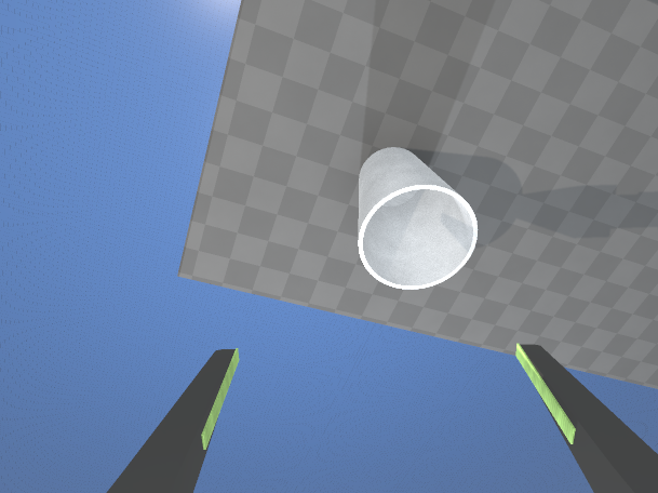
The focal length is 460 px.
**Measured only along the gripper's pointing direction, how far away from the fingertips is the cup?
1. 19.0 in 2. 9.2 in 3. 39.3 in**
2

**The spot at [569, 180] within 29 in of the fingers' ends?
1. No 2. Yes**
2

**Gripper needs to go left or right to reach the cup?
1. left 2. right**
2

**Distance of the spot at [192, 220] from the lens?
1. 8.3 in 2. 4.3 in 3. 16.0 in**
3

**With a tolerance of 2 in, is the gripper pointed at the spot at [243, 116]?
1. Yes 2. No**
2

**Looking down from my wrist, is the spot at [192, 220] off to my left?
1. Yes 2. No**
1

